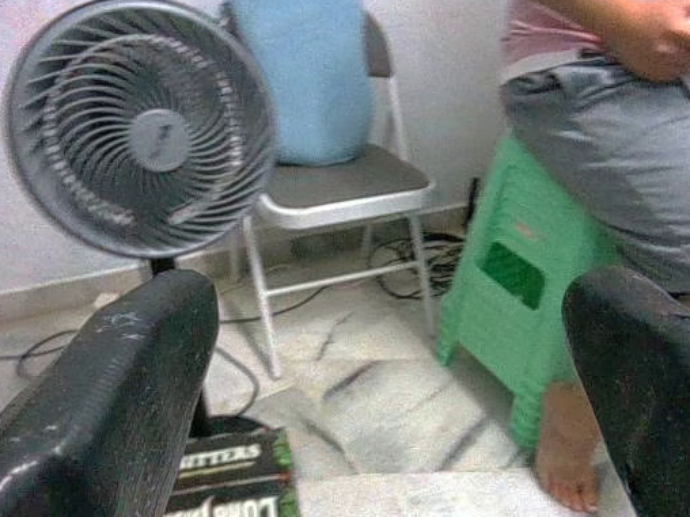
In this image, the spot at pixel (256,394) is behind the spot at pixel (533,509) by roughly 7.7 in.
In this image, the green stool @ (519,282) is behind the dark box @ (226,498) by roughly 8.7 in.
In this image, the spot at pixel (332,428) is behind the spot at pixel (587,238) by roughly 8.4 in.
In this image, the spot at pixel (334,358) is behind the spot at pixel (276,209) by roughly 7.4 in.
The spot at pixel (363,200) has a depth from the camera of 43.0 in.
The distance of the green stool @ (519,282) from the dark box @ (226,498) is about 24.4 in.
